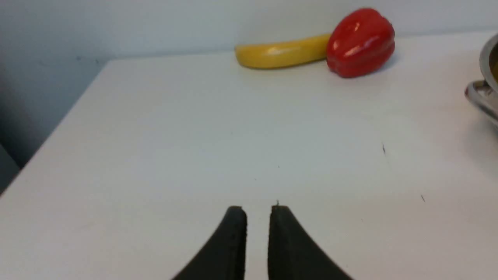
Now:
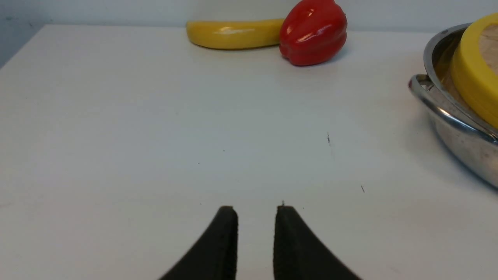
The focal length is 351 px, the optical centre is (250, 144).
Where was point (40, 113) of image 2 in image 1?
[112, 142]
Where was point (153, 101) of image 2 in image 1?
[210, 124]
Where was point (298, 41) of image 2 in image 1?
[345, 54]
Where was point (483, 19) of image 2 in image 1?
out of view
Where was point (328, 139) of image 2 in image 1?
[383, 151]
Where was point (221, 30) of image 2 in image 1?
[268, 51]
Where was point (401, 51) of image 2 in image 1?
[454, 54]
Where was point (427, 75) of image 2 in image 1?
[484, 81]
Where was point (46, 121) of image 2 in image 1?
[118, 150]
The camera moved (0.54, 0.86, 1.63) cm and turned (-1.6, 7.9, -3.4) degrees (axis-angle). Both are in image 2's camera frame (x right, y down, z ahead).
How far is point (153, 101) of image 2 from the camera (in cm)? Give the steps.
Same point in image 1: (210, 124)
Lens distortion: small
Without the rotation = (210, 124) rotated by (1.6, -7.9, 3.4) degrees = (161, 110)
Parallax in y = 110 - 101 = 9 px, too small to triangulate
Depth: about 40.0 cm
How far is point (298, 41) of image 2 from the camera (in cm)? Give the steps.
Same point in image 1: (345, 54)
Lens distortion: small
Without the rotation = (345, 54) rotated by (1.6, -7.9, 3.4) degrees = (300, 50)
Parallax in y = 50 - 41 = 9 px, too small to triangulate
Depth: about 43.8 cm
